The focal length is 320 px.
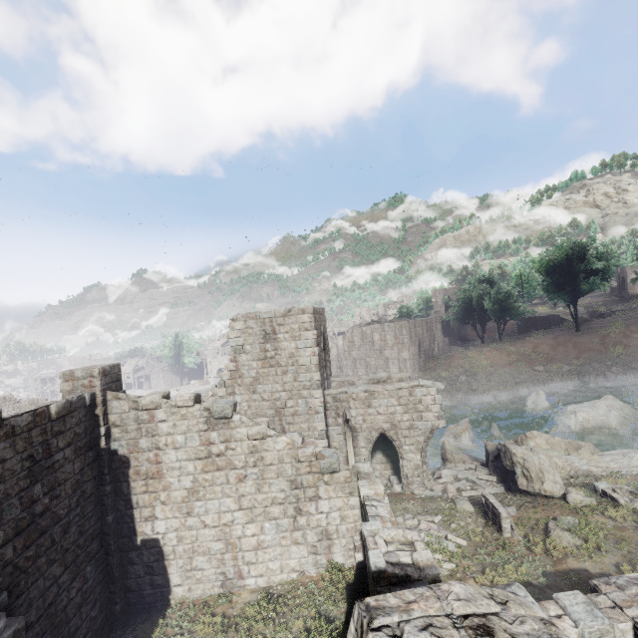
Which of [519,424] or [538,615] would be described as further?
[519,424]

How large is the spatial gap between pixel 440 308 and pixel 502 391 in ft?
114

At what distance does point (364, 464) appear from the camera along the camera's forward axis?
1164cm

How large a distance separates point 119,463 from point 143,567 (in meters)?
3.71

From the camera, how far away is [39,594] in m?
8.24

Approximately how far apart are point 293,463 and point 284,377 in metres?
5.30

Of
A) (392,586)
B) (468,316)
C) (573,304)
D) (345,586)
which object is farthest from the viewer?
(468,316)

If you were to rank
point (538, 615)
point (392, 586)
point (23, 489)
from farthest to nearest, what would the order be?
point (23, 489), point (392, 586), point (538, 615)

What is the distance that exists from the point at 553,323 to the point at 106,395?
6080cm

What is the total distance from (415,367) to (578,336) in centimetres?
2050

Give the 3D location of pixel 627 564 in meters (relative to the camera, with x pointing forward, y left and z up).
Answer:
(9.38, -9.07, -7.22)

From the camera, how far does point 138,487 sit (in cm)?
1109

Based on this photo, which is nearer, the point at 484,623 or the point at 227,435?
the point at 484,623

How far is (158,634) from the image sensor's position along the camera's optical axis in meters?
9.94

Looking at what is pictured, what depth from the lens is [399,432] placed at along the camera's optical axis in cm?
1653

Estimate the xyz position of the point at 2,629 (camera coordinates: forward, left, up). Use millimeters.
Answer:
(6590, 6538, -6415)

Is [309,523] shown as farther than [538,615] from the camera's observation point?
Yes

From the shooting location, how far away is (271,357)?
16.2 meters

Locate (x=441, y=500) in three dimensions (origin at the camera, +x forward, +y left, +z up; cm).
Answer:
(1459, -559, -832)

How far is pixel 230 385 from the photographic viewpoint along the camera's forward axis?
1642 centimetres

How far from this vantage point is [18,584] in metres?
7.74

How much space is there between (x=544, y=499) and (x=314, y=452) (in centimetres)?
994

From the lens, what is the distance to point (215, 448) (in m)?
11.2
